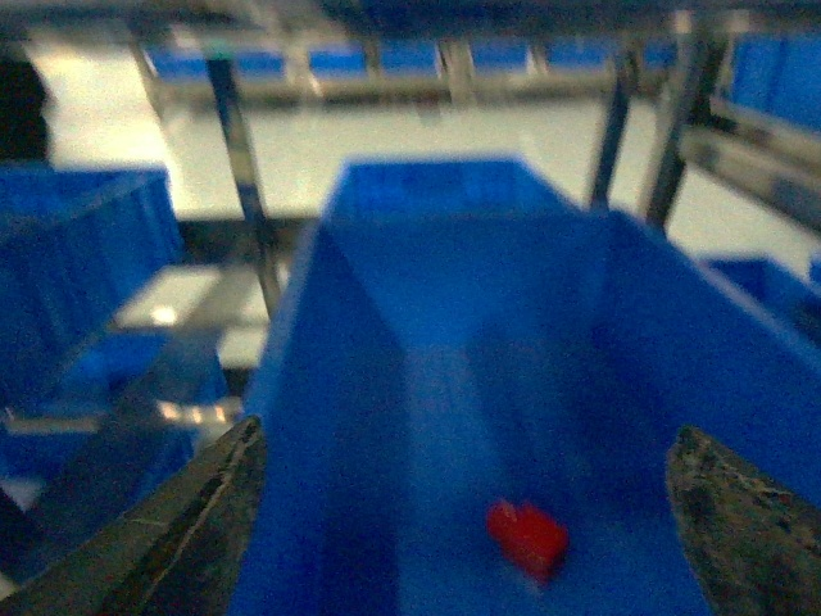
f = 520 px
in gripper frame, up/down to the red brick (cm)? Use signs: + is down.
+24.9

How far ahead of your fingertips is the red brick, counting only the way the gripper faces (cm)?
16.6

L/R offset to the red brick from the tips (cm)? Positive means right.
+6.9

